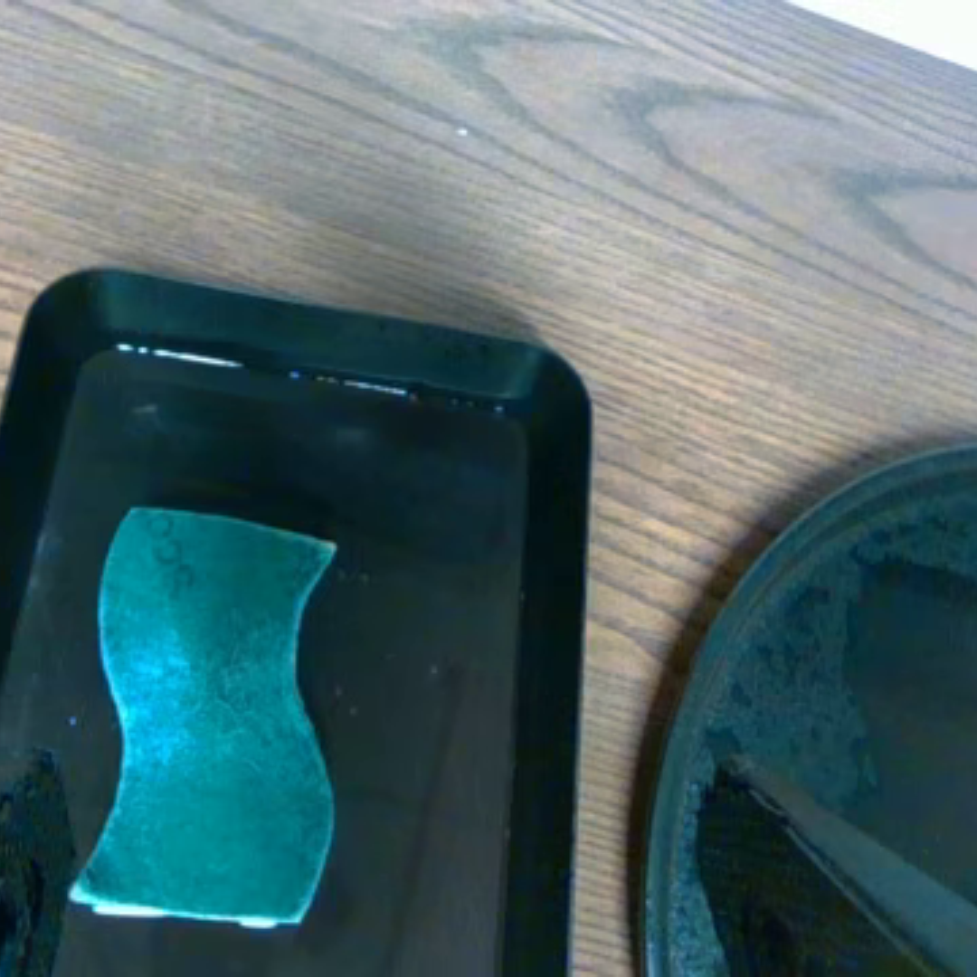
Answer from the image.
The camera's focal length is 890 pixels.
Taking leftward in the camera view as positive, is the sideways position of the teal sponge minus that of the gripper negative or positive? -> positive
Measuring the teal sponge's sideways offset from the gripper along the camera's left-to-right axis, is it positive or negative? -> negative
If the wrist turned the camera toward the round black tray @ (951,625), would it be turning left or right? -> right
